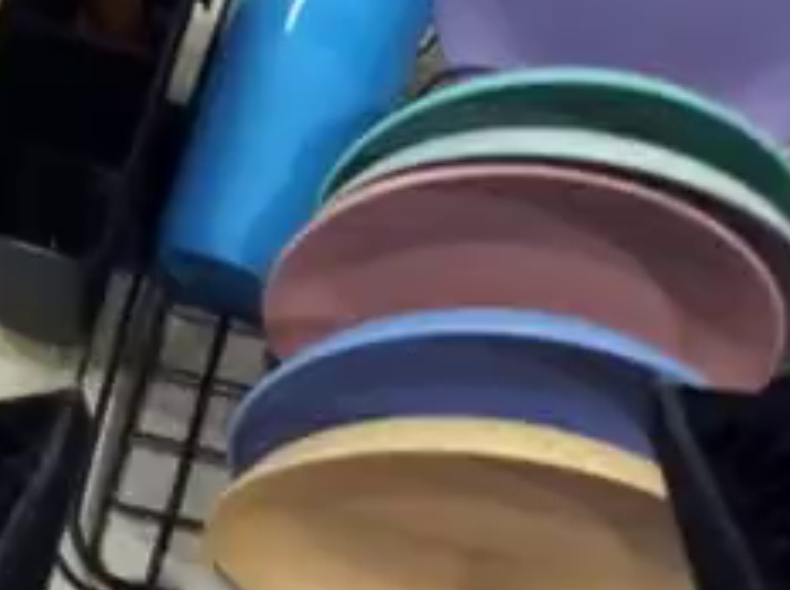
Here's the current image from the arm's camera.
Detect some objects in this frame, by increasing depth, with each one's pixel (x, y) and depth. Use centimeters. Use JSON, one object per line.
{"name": "blue plate", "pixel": [584, 378], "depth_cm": 37.9}
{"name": "pink plate", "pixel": [608, 252], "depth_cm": 41.1}

